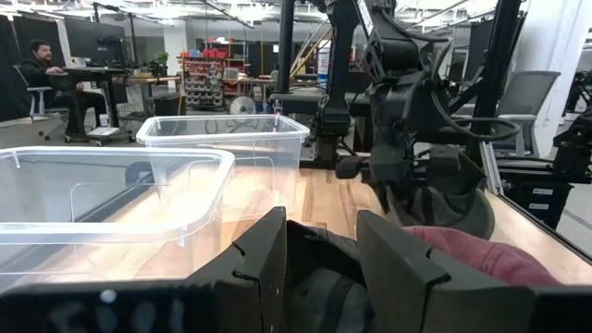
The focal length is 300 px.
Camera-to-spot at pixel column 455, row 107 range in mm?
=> 643
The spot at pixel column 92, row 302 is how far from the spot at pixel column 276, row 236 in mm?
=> 50
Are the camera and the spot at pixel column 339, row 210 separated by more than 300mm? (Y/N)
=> Y
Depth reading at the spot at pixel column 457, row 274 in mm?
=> 63
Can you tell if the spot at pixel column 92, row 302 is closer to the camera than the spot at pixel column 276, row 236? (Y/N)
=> Y
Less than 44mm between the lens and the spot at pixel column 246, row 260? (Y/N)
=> N
